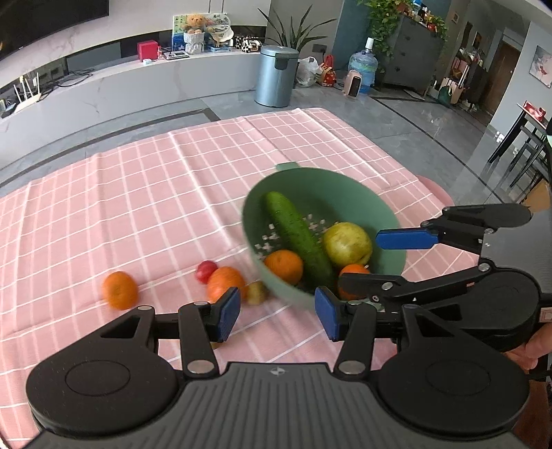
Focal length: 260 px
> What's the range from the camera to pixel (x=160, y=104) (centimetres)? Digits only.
140.2
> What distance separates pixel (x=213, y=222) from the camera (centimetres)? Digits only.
35.9
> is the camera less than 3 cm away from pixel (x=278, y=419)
no
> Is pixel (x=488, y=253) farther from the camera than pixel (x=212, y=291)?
no
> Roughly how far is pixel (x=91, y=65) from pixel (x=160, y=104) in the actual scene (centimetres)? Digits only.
62.6
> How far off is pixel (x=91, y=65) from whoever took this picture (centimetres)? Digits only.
109.3
